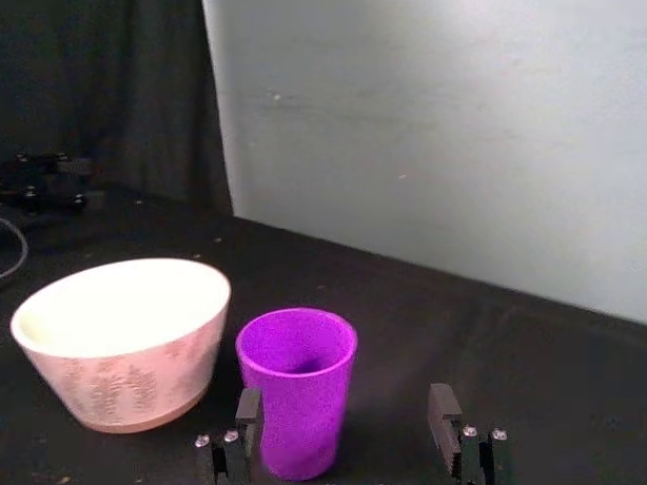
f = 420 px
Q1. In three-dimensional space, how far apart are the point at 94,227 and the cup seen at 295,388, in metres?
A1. Around 0.565 metres, point to point.

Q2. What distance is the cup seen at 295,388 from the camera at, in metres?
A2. 0.199 metres from the camera.

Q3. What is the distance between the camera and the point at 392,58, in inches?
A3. 30.2 inches.

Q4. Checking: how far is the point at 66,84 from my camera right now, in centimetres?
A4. Close to 82.9 centimetres.

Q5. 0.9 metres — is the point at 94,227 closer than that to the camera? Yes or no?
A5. Yes.

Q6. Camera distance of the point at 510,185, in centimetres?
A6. It's about 71.4 centimetres away.

